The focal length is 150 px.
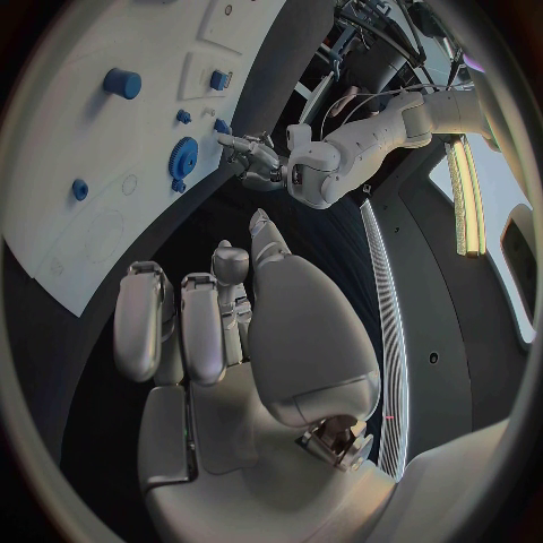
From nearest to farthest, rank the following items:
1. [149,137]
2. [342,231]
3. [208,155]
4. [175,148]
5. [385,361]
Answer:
[149,137], [175,148], [208,155], [385,361], [342,231]

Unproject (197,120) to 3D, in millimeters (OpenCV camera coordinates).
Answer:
(-108, -189, 180)

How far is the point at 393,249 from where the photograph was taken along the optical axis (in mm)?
1555

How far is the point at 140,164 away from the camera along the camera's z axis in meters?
0.13

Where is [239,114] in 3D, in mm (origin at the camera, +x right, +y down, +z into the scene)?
(-64, -293, 284)

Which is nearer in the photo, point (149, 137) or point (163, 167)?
point (149, 137)

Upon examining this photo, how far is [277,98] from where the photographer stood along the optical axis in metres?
0.40

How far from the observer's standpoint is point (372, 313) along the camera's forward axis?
1195 millimetres

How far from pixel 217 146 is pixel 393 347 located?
1.61 m

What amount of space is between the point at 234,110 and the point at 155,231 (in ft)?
0.84

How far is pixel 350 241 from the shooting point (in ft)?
5.07

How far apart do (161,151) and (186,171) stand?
5.6 centimetres

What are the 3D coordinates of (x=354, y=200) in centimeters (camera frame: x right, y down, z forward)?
(177.6, -114.2, 267.4)

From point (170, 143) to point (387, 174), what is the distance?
3697 millimetres

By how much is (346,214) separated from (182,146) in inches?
88.53

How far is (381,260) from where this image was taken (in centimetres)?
165.2

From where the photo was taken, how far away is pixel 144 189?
0.534ft

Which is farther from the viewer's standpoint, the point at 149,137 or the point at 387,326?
the point at 387,326

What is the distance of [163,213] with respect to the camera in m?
0.25

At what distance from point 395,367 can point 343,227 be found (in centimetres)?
126.0

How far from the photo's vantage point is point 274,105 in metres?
0.42

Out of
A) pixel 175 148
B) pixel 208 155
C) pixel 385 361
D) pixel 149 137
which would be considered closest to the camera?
pixel 149 137
